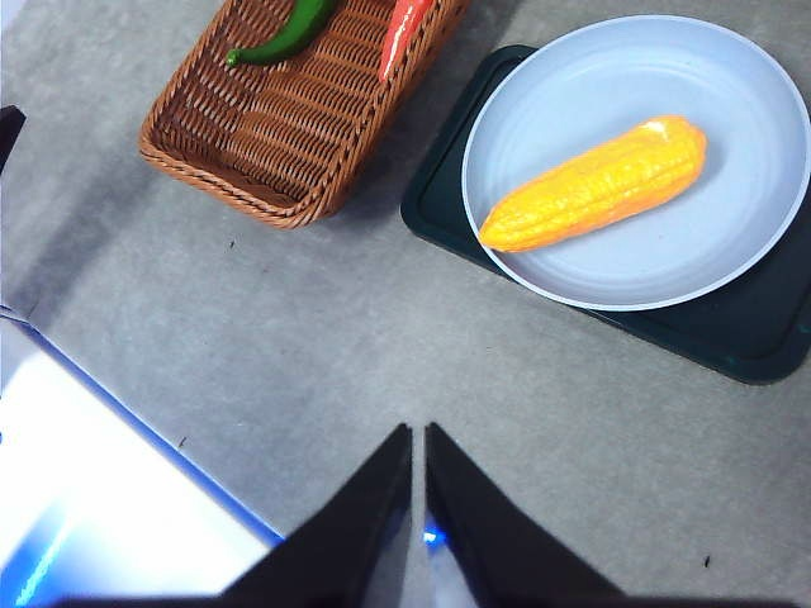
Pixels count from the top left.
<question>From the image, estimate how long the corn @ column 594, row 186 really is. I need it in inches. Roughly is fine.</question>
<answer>About 5 in, I think.</answer>
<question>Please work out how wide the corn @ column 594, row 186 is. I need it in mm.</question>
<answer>Best guess: 45 mm.</answer>
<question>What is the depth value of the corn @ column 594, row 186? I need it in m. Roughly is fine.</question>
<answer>0.33 m or so.</answer>
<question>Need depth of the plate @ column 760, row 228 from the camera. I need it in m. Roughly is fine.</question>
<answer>Depth: 0.32 m.</answer>
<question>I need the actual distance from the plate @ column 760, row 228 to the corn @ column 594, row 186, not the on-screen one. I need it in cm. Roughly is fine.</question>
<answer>Somewhere around 9 cm.</answer>
